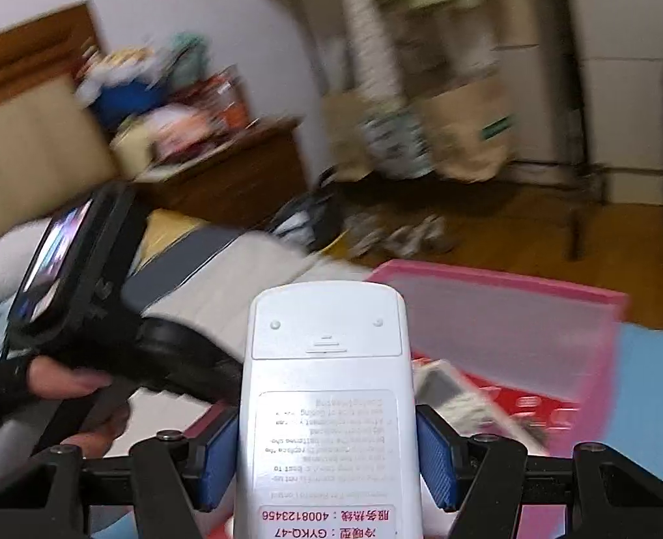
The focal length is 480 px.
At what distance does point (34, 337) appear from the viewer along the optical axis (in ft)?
0.505

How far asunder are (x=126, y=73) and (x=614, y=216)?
1.484 metres

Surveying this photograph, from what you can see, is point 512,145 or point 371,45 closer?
point 371,45

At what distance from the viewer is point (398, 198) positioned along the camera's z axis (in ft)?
6.166

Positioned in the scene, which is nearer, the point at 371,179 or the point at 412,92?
the point at 412,92

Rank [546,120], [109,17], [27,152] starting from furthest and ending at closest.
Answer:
[546,120], [109,17], [27,152]

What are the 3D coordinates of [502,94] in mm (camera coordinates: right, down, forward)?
(563, -586, 1481)

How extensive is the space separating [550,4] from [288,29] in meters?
0.952

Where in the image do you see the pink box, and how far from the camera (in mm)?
(560, 324), 317 mm

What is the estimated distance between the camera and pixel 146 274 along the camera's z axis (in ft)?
2.627

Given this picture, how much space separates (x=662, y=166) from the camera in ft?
4.265

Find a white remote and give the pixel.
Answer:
[326,417]

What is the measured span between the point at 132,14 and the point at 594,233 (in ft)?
5.055

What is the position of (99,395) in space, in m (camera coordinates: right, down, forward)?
(-0.096, 0.050, 0.181)

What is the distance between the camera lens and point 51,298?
0.149 metres

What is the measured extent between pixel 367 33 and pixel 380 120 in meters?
0.410

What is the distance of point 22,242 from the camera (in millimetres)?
752

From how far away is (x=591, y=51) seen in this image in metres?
1.236

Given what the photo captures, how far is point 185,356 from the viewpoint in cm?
19.3
